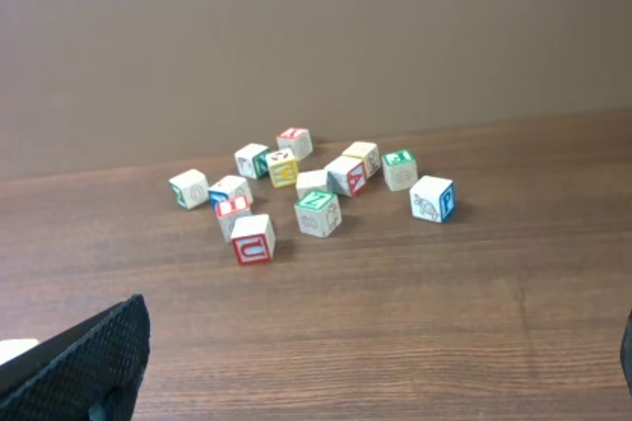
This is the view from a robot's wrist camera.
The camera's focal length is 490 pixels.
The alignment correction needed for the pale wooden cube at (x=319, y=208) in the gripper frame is 6.3 centimetres to the left and 16.4 centimetres down.
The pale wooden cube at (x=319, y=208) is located 35.7 centimetres from the end effector's fingertips.
